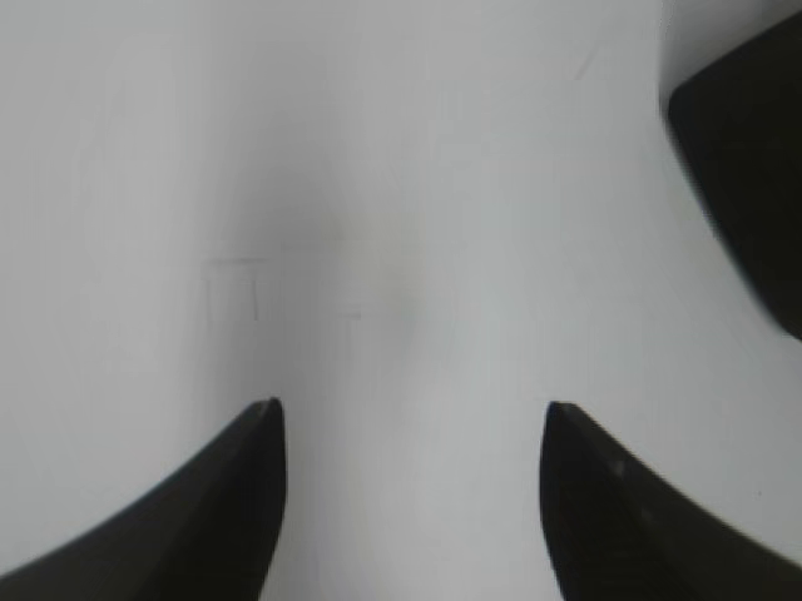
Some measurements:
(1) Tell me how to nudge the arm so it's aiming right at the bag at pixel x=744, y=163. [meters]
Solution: right by 0.174, then up by 0.018
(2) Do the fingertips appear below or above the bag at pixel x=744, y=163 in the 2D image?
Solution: below
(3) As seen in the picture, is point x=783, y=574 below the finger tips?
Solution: yes
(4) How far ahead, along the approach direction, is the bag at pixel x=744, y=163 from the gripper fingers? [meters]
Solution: 0.224
